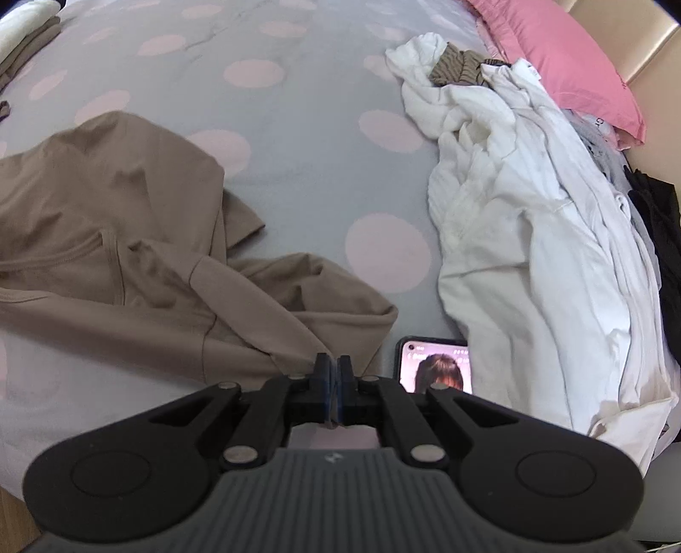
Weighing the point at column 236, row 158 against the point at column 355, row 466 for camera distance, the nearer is the point at column 355, row 466.
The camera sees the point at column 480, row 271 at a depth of 0.24 meters.
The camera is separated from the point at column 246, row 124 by 0.27 meters.
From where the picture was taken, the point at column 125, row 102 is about 0.25 meters away.
